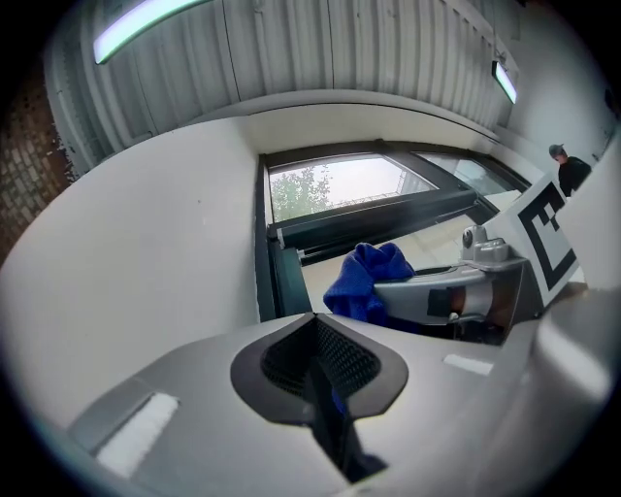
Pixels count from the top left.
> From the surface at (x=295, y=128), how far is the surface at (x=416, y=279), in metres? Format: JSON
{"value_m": 1.112}
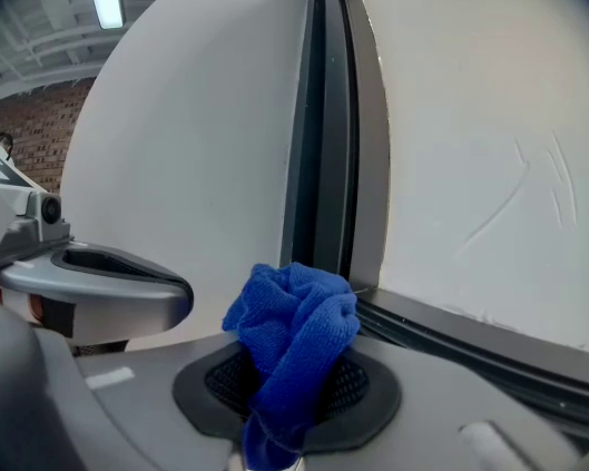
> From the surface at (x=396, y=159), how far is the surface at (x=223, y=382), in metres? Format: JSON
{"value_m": 0.256}
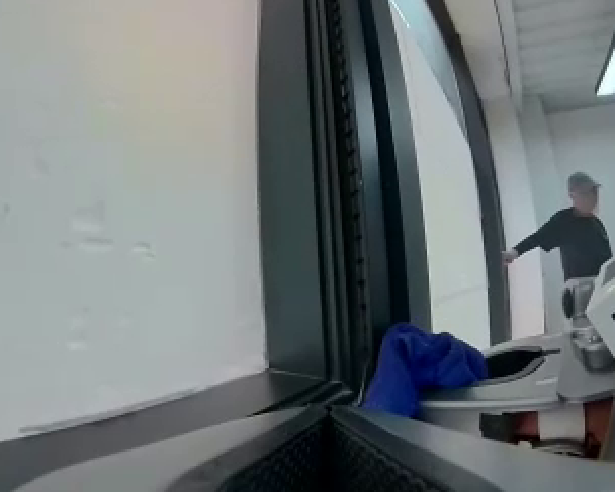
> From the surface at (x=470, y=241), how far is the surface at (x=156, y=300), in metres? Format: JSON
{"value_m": 1.285}
